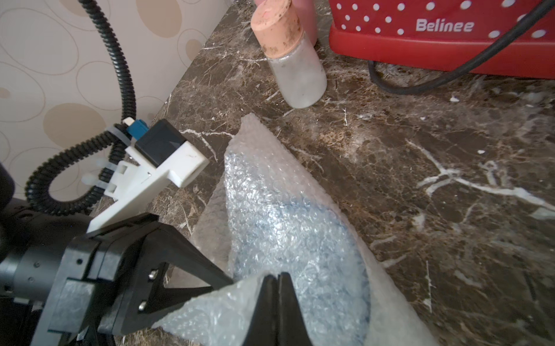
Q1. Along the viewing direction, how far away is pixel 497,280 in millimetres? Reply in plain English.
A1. That's 140 mm.

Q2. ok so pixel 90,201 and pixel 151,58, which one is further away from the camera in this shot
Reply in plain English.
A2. Pixel 151,58 is deeper.

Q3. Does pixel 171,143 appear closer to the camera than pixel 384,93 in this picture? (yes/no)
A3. yes

